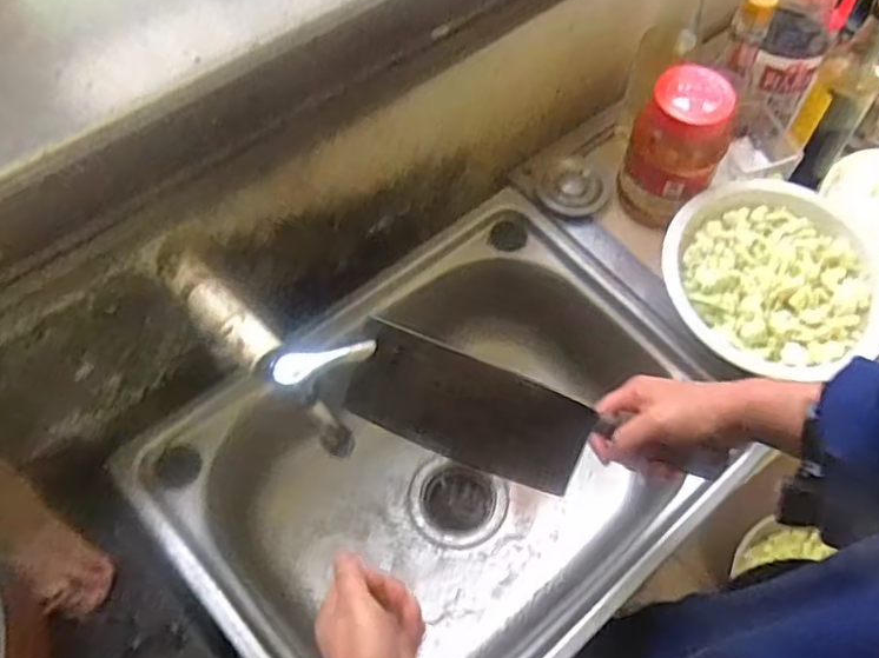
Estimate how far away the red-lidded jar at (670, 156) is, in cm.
78.7
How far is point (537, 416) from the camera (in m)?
0.587
